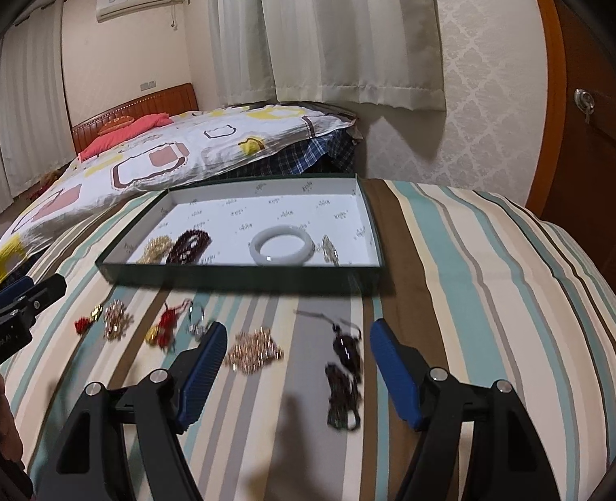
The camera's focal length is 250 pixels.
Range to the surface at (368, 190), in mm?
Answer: Approximately 402 millimetres.
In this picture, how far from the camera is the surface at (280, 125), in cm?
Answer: That's 81.6 centimetres.
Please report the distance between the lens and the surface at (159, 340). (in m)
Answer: Maybe 0.175 metres.
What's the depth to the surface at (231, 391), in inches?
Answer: 6.0 inches or so.
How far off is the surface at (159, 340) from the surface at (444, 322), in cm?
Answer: roughly 24.9 centimetres
